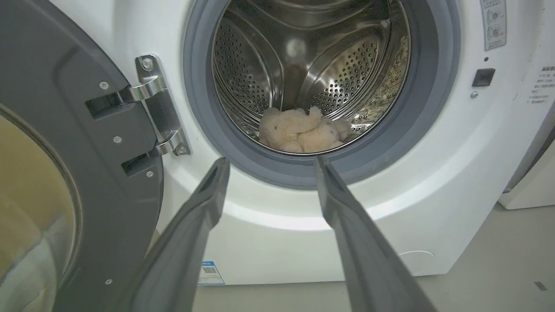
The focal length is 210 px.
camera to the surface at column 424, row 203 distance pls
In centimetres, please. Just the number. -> 34.7
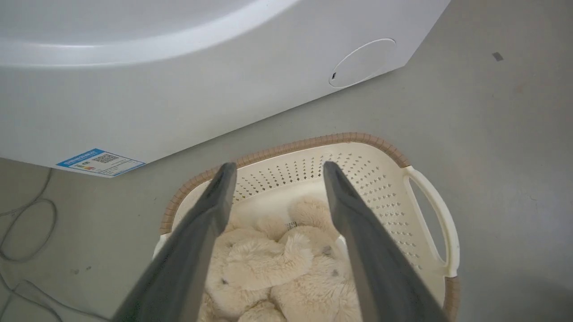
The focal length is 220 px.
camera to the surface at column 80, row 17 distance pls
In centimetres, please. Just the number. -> 17.8
